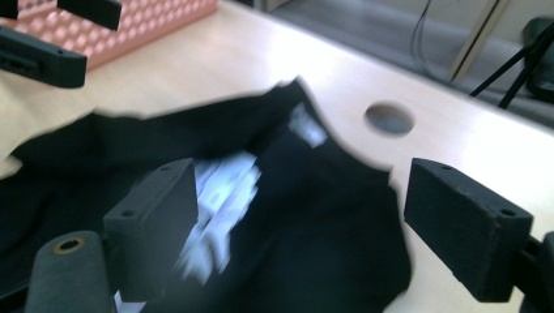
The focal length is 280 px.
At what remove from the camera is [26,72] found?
0.152 meters

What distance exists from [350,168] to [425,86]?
15.7 centimetres

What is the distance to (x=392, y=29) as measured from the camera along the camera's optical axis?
60.69 inches

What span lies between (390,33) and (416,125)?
147.0cm

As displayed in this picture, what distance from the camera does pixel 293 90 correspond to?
12.07 inches

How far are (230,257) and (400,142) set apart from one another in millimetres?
185

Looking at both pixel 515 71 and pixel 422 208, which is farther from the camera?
pixel 515 71

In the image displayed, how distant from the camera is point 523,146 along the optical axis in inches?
10.30

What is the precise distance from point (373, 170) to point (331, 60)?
0.175m

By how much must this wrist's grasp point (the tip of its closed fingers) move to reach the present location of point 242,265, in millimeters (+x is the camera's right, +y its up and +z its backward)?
(-32, -67, -85)

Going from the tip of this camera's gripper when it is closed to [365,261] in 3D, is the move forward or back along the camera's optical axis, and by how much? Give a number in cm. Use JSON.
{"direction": "forward", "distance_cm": 7.8}

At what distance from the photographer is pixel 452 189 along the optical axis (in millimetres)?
76

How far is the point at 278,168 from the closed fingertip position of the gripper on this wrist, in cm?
13.4

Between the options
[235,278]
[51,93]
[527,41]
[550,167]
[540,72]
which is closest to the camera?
[235,278]

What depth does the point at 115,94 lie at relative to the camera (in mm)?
324

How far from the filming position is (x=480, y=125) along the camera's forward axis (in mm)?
279

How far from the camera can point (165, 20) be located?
0.389m

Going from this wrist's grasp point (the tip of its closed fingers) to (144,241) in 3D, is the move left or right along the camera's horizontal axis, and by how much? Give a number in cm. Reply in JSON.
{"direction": "left", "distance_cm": 3.9}

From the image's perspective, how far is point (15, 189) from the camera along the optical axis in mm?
239

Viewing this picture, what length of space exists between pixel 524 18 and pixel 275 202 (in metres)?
1.354

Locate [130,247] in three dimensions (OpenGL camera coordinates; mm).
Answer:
(-33, -20, -64)

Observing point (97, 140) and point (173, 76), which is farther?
point (173, 76)

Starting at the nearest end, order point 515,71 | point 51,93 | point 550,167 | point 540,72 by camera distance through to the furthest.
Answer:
point 550,167, point 51,93, point 540,72, point 515,71

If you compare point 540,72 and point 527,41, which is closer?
point 540,72

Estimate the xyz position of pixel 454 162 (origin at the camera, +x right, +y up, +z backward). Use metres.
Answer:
(0.160, -0.005, -0.252)

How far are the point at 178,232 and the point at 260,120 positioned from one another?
0.685 ft

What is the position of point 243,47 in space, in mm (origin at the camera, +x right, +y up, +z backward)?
(-43, 147, -379)
